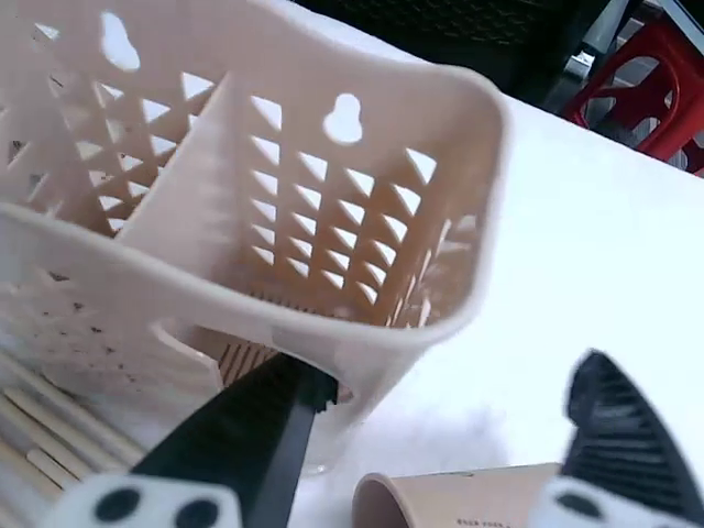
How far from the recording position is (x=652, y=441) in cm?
8.8

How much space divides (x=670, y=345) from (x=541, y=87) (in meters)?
0.392

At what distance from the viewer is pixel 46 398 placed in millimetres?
223

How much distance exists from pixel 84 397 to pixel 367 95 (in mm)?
181

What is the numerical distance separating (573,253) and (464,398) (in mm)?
131

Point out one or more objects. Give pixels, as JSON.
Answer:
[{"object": "cup", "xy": [451, 501]}]

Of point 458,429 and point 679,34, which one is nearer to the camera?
point 458,429

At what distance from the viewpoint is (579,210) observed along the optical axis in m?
0.341

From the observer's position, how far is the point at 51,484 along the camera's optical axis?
205mm

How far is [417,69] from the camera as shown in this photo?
152 millimetres

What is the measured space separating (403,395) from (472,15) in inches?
19.00

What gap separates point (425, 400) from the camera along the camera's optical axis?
251 mm

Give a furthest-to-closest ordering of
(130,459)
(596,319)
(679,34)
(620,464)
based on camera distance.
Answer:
(679,34)
(596,319)
(130,459)
(620,464)

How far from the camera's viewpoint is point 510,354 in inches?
10.87

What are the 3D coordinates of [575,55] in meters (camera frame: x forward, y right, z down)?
(0.531, 0.227, -0.223)

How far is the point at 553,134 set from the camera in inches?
14.70

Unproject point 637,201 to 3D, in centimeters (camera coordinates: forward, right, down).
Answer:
(35.5, 19.6, -4.5)

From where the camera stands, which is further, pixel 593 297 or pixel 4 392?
pixel 593 297
